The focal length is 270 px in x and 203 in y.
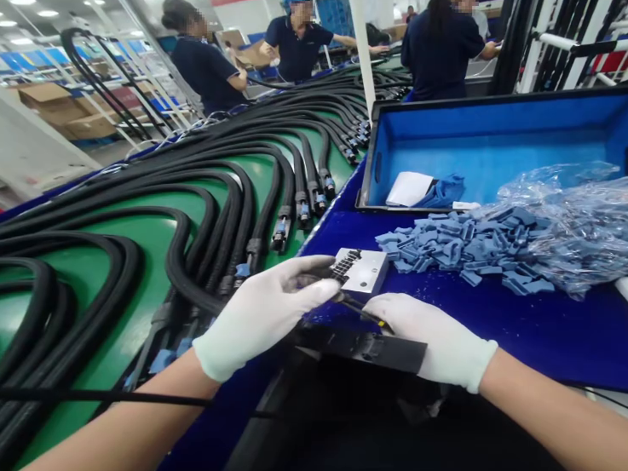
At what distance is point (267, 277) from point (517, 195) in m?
0.704

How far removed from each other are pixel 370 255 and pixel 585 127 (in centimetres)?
77.6

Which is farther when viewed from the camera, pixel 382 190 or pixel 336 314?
pixel 382 190

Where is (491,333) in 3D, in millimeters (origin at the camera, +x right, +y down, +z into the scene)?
(247, 182, 321)

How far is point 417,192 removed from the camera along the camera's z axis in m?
0.732

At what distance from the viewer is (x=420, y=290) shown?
41.6cm

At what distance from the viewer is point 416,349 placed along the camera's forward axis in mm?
219

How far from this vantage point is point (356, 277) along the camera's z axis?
420mm

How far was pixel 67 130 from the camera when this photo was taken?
8583mm

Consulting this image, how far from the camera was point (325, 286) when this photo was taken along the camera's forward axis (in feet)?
0.916

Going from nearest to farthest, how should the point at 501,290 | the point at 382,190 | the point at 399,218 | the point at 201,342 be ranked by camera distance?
1. the point at 201,342
2. the point at 501,290
3. the point at 399,218
4. the point at 382,190

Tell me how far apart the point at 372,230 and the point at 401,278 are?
192mm

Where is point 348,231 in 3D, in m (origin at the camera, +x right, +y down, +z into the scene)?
(0.082, -0.013, 0.622)

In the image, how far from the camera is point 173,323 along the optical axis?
0.517m

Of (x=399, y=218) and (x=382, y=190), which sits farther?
(x=382, y=190)

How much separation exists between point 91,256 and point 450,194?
117.6 centimetres

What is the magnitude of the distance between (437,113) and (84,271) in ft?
3.856

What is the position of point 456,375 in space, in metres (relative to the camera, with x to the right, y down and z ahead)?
(0.132, 0.173, 0.217)

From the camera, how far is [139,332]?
0.624m

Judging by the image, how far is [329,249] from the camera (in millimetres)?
601

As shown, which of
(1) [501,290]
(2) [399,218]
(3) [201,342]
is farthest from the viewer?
(2) [399,218]

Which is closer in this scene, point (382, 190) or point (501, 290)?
point (501, 290)

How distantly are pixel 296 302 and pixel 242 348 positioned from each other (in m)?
0.068
